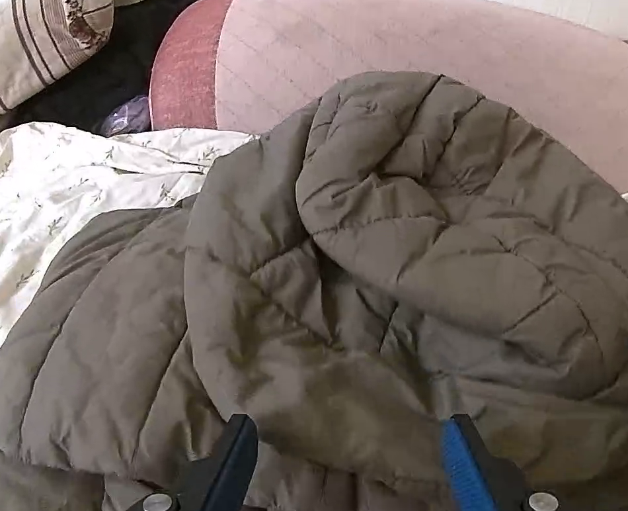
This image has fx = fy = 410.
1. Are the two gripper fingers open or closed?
They are open.
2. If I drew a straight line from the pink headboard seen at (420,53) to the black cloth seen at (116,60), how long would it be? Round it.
I get 15 in.
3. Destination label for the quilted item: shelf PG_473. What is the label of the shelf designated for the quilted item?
The designated shelf is PG_473.
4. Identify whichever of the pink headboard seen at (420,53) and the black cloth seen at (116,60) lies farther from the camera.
The black cloth is farther.
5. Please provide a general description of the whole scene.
A quilted, greyish-brown padded item lies in a heap in front of the gripper. Beneath and beside it is a white fabric with a small plant-like print, and a pink padded surface stands behind it. A striped cushion-like item and some dark material are visible in the upper left corner.
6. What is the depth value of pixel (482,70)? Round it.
Estimated at 15 in.
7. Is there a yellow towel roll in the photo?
No, there is not.
